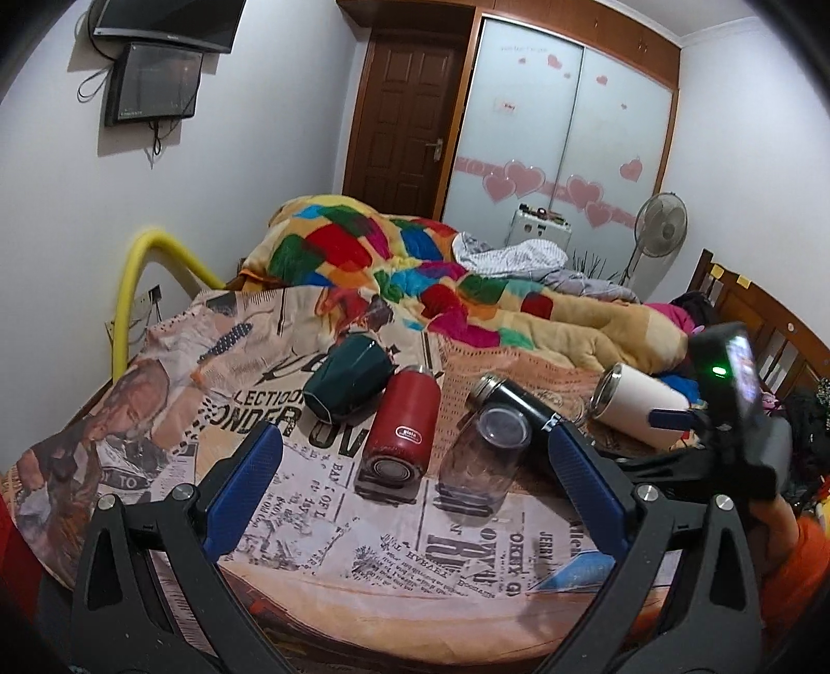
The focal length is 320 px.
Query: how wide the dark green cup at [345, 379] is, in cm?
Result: 6.4cm, roughly.
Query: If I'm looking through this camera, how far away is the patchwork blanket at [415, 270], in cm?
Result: Depth: 90.1cm.
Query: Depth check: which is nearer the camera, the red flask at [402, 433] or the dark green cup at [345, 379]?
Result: I'd say the red flask.
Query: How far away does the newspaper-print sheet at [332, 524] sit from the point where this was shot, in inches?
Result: It's roughly 9.1in from the lens.
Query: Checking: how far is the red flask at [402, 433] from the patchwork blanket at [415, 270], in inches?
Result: That's roughly 27.4in.
